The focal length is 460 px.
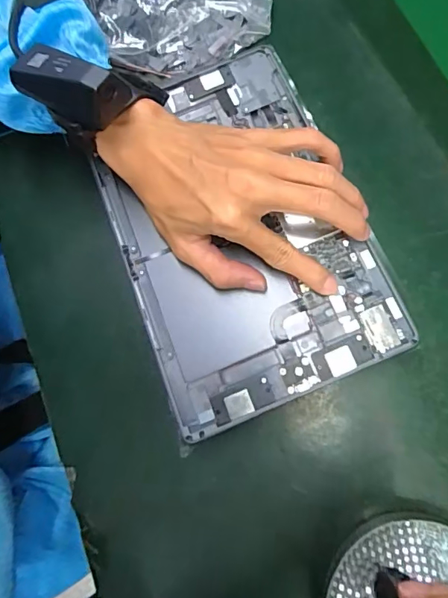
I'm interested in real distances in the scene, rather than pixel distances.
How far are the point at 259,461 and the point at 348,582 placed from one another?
0.08m

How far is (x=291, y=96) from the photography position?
34.3 centimetres

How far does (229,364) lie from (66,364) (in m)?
0.13

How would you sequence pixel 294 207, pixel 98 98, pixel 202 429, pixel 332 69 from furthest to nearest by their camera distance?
pixel 332 69 → pixel 202 429 → pixel 294 207 → pixel 98 98

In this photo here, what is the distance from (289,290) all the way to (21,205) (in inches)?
9.57

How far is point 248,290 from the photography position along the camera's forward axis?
0.33 meters

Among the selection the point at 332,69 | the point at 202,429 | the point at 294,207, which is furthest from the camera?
the point at 332,69

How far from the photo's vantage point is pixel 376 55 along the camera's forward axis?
366 millimetres

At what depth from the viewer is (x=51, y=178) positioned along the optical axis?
406 millimetres

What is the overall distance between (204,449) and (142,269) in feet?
0.43

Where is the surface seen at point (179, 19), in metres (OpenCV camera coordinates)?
(-0.040, -0.245, 0.369)

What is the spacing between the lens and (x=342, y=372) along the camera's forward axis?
12.20 inches

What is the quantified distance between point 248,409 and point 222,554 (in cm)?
9.7

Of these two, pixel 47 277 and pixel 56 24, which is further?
pixel 47 277

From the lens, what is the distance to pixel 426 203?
344 millimetres

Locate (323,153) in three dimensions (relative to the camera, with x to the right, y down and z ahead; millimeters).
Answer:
(68, -101, 300)

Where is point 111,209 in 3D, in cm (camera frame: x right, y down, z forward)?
(-8.5, -7.0, 34.6)

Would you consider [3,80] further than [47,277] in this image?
No

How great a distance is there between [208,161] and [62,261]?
0.16 metres

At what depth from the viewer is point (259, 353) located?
0.32 metres

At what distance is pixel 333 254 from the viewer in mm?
323

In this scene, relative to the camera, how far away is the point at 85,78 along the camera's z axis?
0.24m

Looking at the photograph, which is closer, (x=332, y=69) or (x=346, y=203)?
(x=346, y=203)
